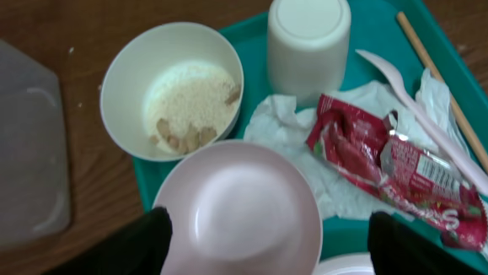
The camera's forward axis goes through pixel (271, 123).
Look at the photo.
Using the camera's axis convention (x right, y forward, z up), give the vector in inches that goes from the gripper's fingertips to the red wrapper.

(4.3, 4.2, -0.5)

